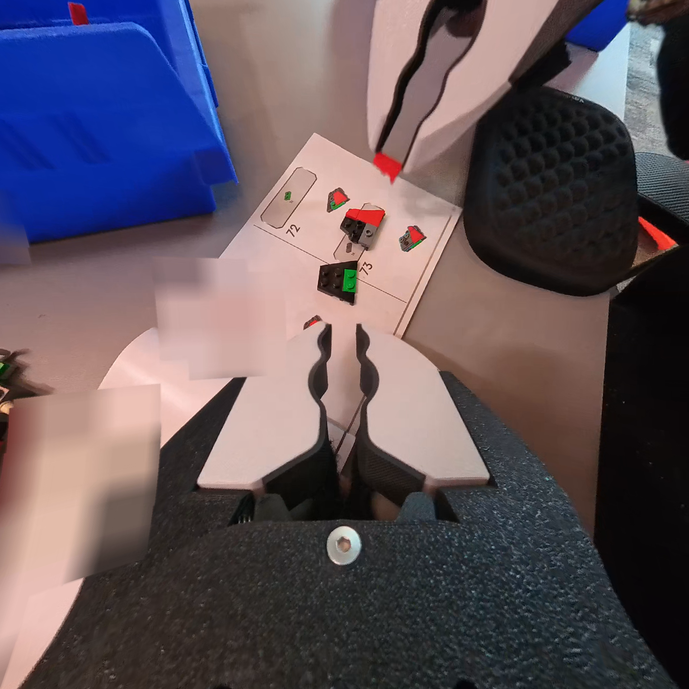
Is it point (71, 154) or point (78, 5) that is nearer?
point (71, 154)

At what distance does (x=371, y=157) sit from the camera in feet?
0.729

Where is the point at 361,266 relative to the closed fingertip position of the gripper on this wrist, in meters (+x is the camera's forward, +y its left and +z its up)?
(0.051, -0.012, 0.044)

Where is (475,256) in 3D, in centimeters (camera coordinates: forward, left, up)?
(20.9, -9.5, 6.4)

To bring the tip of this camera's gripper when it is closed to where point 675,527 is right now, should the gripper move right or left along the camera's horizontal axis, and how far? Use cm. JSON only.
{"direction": "right", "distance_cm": 17.1}

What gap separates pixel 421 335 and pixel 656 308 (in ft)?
0.550

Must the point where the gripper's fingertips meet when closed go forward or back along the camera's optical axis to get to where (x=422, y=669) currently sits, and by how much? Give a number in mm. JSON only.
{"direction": "back", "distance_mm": 107}

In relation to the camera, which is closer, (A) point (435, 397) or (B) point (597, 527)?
(A) point (435, 397)

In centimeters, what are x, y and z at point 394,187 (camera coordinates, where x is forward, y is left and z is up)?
(21.7, -3.7, 11.8)

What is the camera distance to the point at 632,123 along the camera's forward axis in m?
1.419

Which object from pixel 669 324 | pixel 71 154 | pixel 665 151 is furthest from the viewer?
pixel 665 151

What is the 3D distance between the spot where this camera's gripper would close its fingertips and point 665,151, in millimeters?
2157

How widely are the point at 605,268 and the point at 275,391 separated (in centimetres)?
23.5

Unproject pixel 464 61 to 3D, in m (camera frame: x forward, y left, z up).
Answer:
(0.126, -0.052, 0.123)

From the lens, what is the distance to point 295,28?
0.829ft

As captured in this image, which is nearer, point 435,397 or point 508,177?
point 435,397

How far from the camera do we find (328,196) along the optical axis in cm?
20.8

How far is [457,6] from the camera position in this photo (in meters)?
0.136

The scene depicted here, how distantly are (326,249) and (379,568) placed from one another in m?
0.181

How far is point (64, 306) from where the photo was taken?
167 millimetres

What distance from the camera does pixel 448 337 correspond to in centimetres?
18.8

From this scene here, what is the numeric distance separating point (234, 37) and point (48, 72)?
21.7 centimetres

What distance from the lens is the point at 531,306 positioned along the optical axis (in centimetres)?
20.2

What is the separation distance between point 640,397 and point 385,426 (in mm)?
203

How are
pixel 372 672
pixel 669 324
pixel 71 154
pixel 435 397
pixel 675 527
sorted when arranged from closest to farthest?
pixel 372 672 → pixel 435 397 → pixel 71 154 → pixel 675 527 → pixel 669 324

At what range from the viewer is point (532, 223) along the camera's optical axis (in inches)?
7.83

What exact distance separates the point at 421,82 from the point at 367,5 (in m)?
0.105
